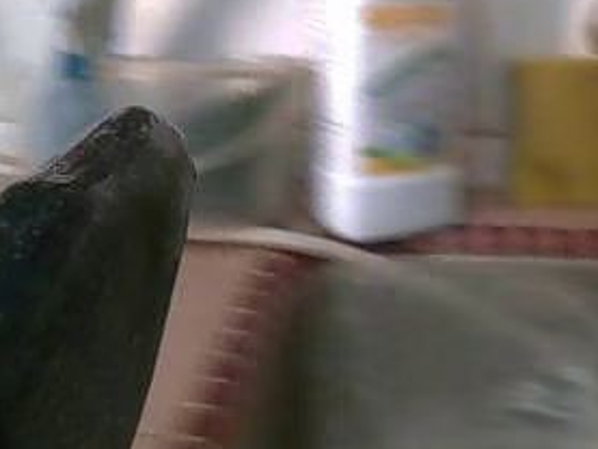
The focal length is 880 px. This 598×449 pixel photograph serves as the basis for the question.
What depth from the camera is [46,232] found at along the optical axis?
0.074m

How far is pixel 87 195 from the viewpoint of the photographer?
0.078 meters

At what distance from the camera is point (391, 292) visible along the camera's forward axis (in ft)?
1.512

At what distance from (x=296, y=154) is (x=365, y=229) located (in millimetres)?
58

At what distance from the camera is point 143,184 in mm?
88

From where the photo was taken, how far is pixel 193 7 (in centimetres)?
54.0

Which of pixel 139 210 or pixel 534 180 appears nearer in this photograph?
pixel 139 210

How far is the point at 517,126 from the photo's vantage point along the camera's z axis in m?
0.506

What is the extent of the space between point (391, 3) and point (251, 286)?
0.513 feet

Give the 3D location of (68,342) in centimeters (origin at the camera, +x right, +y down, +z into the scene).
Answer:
(-1.8, 0.9, 7.2)

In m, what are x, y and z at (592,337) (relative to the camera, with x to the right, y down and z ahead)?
(0.157, 0.060, 0.463)

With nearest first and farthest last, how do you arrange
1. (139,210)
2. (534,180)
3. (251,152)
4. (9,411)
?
1. (9,411)
2. (139,210)
3. (251,152)
4. (534,180)

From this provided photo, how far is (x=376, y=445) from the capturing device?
18.33 inches

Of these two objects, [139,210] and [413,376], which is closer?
[139,210]

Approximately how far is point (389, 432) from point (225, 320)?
12.2 cm

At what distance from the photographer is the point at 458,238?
485 millimetres

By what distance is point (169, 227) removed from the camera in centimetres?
9.6

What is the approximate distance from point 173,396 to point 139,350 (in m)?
0.264

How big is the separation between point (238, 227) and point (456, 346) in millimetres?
130

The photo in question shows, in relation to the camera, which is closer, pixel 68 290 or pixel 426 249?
pixel 68 290

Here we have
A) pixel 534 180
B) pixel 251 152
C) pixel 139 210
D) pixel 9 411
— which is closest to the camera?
pixel 9 411

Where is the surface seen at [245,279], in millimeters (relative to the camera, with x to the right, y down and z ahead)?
(-26, 26, 441)

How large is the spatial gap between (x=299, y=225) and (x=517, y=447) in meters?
0.164
